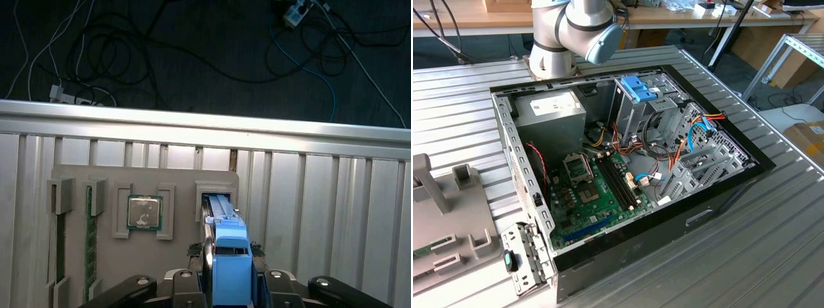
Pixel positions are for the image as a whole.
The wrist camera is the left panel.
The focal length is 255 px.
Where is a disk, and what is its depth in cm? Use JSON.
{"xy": [224, 217], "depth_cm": 16.1}
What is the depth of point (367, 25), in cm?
110.7
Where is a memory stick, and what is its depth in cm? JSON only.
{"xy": [90, 244], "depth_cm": 26.1}
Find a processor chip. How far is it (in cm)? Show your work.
Position in the image: (144, 212)
Edge pixels: (127, 211), (161, 213)
Size in the image = √((161 − 127)² + (213 − 211)²) = 34 px
Physical size ≈ 3.6 cm
Distance from the camera = focal length × physical size / size in the image = 255 × 3.6 / 34 = 27.0 cm
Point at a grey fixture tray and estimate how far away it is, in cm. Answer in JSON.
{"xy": [180, 257], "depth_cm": 28.0}
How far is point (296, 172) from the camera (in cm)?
29.2
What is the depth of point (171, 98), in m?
1.106
